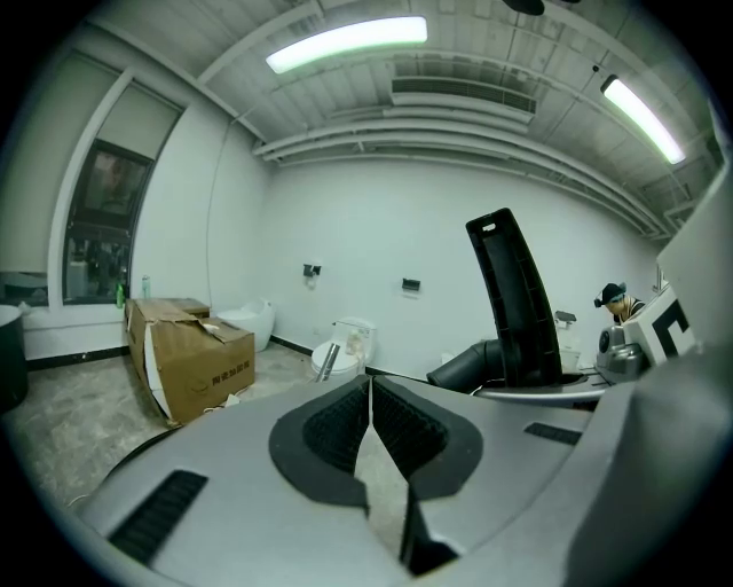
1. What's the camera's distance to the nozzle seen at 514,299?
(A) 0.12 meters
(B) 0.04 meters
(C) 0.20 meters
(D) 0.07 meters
A
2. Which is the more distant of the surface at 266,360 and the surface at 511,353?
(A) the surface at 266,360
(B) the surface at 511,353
A
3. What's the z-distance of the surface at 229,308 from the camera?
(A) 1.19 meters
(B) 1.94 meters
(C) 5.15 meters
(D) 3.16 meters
B
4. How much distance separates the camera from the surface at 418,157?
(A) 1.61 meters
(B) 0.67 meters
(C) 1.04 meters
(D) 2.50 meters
A
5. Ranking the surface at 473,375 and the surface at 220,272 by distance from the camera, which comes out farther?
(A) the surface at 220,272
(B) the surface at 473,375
A
